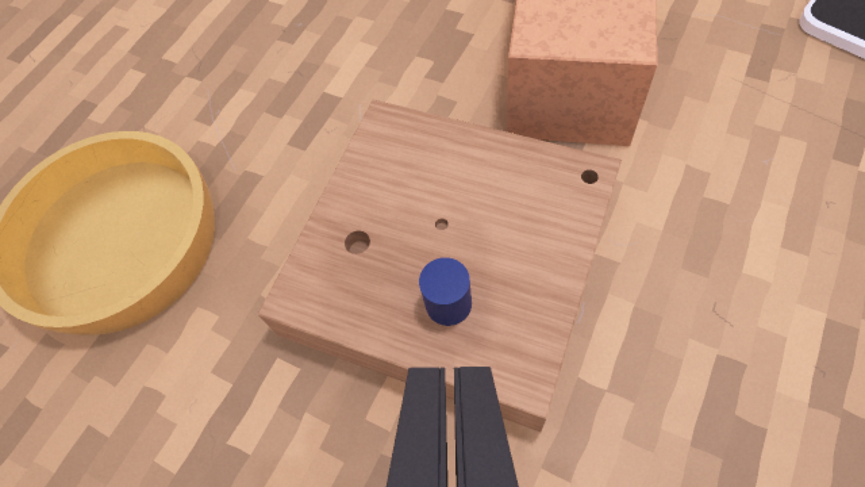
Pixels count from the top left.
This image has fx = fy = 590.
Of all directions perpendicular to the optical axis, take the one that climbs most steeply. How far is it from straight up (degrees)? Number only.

62

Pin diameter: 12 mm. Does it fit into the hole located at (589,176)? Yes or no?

no

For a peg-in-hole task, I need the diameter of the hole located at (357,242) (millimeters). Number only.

10

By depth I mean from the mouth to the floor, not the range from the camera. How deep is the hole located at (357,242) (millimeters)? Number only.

8

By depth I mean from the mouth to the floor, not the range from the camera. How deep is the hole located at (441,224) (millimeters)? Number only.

3

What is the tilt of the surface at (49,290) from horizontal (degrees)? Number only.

0

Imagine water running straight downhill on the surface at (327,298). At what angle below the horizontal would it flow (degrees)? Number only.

0

